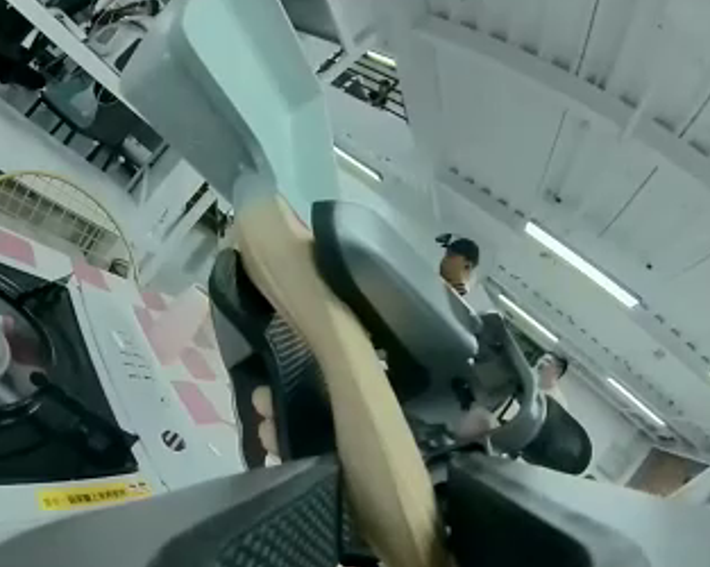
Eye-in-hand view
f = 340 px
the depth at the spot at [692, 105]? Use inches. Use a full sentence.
The depth of the spot at [692, 105] is 47.3 in.
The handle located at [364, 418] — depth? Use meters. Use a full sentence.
From the lens, the handle located at [364, 418] is about 0.087 m away.
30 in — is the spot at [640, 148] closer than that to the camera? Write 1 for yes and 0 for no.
0
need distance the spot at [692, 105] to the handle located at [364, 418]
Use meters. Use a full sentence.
The distance separating the spot at [692, 105] and the handle located at [364, 418] is roughly 2.320 m.
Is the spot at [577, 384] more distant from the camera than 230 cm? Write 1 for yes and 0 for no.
1
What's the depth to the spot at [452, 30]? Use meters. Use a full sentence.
Looking through the camera, the spot at [452, 30] is about 2.069 m away.
